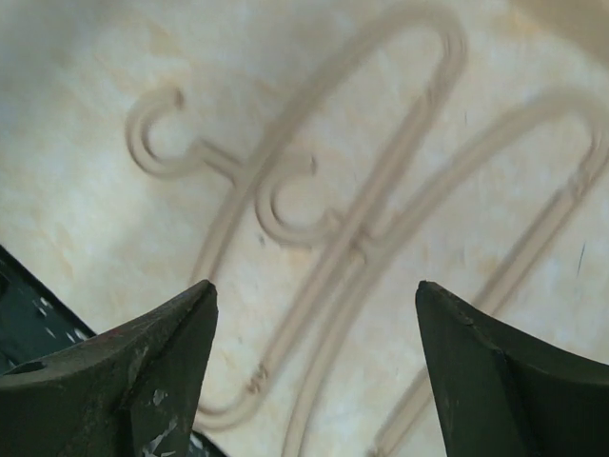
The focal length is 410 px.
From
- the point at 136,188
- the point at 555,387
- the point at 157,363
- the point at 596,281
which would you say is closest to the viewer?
the point at 555,387

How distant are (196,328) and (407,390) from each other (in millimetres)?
275

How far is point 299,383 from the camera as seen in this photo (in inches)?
14.13

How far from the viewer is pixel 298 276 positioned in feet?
1.184

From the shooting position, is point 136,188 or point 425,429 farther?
point 136,188

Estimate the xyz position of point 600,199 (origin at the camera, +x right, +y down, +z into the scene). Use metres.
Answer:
(0.248, -0.024, 0.327)

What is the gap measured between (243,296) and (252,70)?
20.0cm

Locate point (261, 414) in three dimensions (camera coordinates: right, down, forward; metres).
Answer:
(-0.038, 0.164, 0.363)

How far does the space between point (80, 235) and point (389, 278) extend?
284mm

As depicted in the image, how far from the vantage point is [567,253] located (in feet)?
1.082

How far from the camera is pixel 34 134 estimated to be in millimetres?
397

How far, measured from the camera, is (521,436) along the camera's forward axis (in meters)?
0.070

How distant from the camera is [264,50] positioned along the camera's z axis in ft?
1.209

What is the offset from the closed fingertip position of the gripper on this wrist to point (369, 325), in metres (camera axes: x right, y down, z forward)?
(0.051, 0.062, 0.203)

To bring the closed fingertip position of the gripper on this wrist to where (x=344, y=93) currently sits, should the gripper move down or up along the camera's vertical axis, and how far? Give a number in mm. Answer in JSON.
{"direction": "up", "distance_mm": 139}

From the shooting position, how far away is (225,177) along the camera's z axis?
37.1cm

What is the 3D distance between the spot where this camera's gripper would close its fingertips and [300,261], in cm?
21.2

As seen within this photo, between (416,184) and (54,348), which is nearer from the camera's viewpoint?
(416,184)

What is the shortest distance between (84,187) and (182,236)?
0.104m

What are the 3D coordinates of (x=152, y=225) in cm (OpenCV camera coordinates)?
(-13.6, -0.3, 38.0)

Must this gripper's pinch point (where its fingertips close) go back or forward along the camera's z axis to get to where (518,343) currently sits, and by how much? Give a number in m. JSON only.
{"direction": "back", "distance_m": 0.062}

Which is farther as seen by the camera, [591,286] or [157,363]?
[591,286]

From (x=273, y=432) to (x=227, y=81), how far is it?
314 millimetres

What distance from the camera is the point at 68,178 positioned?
0.392 metres

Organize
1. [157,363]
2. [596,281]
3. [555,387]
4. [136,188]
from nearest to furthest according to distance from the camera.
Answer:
[555,387]
[157,363]
[596,281]
[136,188]

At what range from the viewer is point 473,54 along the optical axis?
343 millimetres

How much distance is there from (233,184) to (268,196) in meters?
0.034
